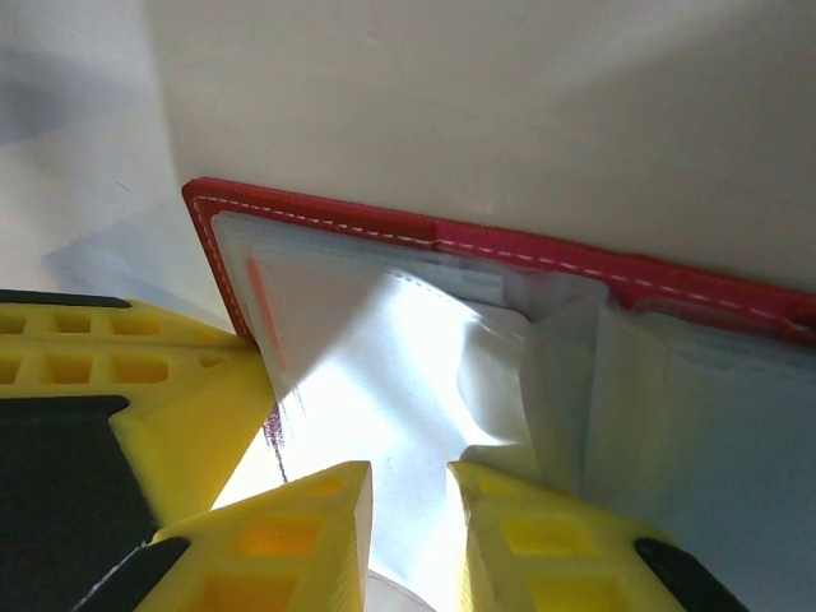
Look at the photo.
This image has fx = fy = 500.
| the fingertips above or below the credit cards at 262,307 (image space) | below |
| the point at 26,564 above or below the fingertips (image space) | below |
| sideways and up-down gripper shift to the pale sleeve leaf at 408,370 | left 0.1 cm / up 2.4 cm |
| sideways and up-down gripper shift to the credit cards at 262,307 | left 3.0 cm / up 2.7 cm |
